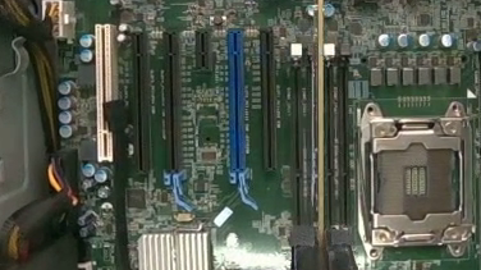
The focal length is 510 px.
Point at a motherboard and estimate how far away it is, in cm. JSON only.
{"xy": [394, 91], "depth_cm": 33.1}
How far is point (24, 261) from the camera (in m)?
0.25
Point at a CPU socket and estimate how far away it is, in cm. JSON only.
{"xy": [417, 159], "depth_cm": 32.9}
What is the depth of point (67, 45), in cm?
32.4
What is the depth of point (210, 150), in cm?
32.7
